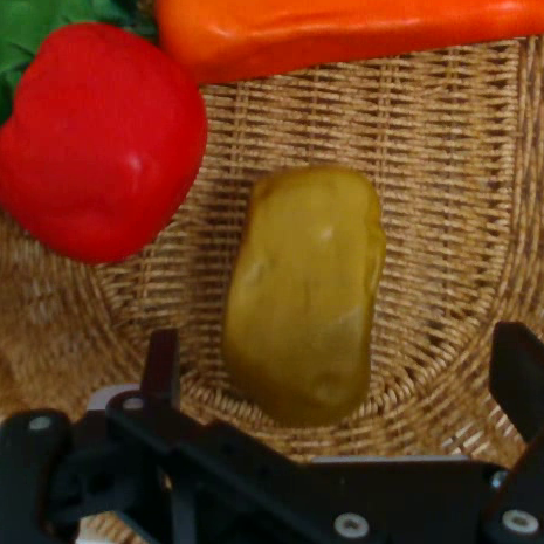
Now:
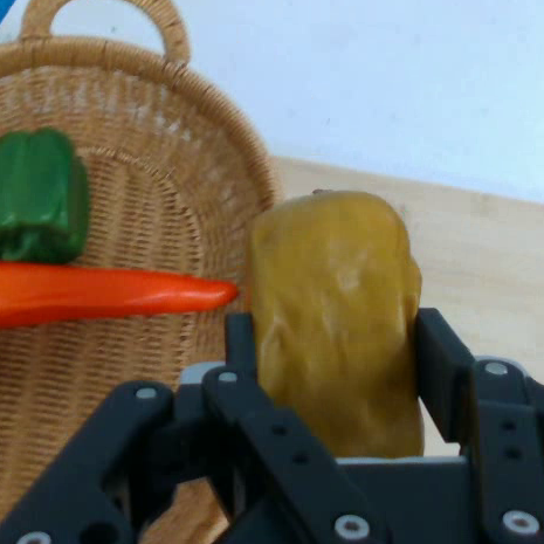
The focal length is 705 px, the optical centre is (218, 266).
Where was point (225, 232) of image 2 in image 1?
out of view
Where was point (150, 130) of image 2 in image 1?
out of view
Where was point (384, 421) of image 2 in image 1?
out of view
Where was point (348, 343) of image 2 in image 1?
out of view
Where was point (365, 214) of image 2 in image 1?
out of view
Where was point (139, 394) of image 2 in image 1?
on the gripper
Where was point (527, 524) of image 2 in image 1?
on the gripper
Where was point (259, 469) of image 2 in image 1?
on the gripper
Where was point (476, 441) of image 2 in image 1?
on the gripper
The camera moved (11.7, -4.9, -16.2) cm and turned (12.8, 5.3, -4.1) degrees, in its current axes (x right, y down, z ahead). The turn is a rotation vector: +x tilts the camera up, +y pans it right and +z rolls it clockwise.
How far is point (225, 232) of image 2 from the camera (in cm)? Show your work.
Same point in image 1: out of view, so can't triangulate
Depth by eye ≈ 49.4 cm
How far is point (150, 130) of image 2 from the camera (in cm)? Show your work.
Same point in image 1: out of view, so can't triangulate
Depth by eye ≈ 51.1 cm
